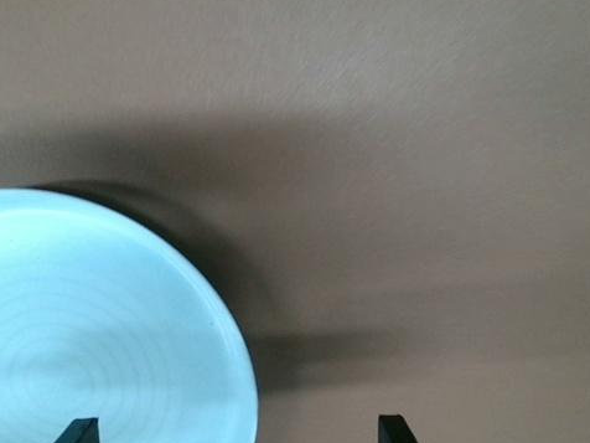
What is the direct line distance between the plate @ (57,361) and pixel (316,144)?
A. 15.2cm
B. 3.7cm
C. 7.5cm
D. 1.8cm
A
Say how far pixel (462,107) is from pixel (172,10).
A. 11.8cm
B. 102.2cm
C. 49.8cm
D. 24.2cm
A
Can you tell me which is farther away, the plate @ (57,361) or pixel (172,10)?
A. pixel (172,10)
B. the plate @ (57,361)
B
Pixel (232,343) — depth?
A. 20.5cm
B. 10.5cm
A
Estimate depth: pixel (486,416).
A. 3.4cm
B. 12.0cm
C. 6.4cm
D. 22.5cm
D
Distance, pixel (486,416) to pixel (118,379)?
A. 33.6cm
B. 17.4cm
C. 125.1cm
D. 64.8cm
B
Along the viewing direction, how far away is pixel (10,326)?
A. 20.7cm
B. 12.2cm
A
